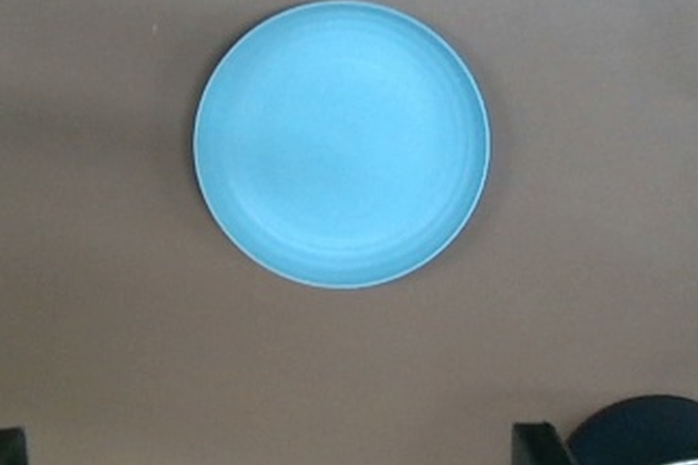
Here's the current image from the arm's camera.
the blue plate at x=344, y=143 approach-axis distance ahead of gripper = 41.6 centimeters.
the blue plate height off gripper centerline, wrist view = Up: 0.7 centimeters.
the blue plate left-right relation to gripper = Right.
